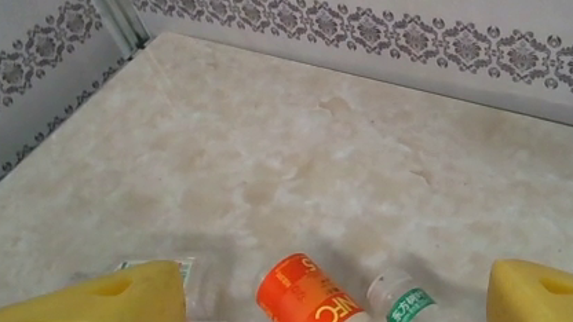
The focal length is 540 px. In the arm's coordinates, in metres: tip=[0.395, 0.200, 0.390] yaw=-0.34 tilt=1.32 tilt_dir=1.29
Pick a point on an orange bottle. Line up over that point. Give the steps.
Orange bottle: at (311, 304)
Where the gripper would land: below the image
Gap right in the image ≈ -0.086 m
Gap up in the image ≈ 0.164 m
Image right, in the arm's axes = (cos(yaw), sin(yaw)) = (cos(-0.34), sin(-0.34)) = (0.943, -0.333)
Image up, in the arm's axes = (-sin(yaw), cos(yaw)) = (0.333, 0.943)
Move = gap right · image right + gap up · image up = -0.086 · (0.943, -0.333) + 0.164 · (0.333, 0.943) = (-0.026, 0.183) m
Goal = tip + move = (0.395, 0.200) + (-0.026, 0.183) = (0.369, 0.383) m
Length of the move = √((-0.026)² + 0.183²) = 0.185 m
Lined up before moving (within 0.02 m)? 0.185 ≥ 0.02, so no
